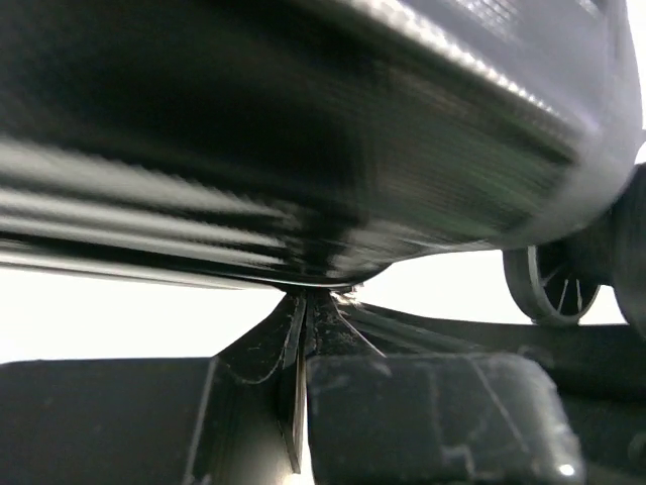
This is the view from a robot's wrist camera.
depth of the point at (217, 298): 258 mm.
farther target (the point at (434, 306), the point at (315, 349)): The point at (434, 306).
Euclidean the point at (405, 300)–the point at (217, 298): 175 mm.
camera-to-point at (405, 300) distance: 358 mm.
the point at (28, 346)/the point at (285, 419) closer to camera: The point at (285, 419).
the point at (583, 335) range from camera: 139 mm.
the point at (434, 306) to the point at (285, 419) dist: 337 mm.
